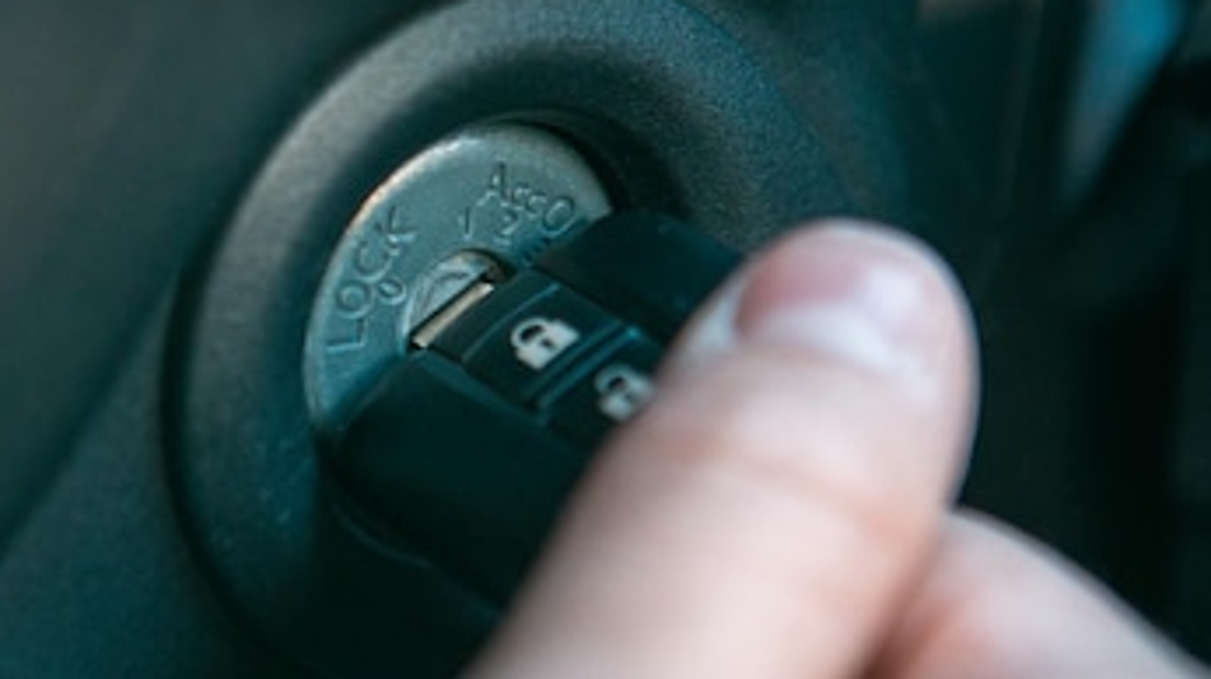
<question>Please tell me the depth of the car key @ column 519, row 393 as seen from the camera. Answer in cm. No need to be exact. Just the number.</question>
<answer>30</answer>
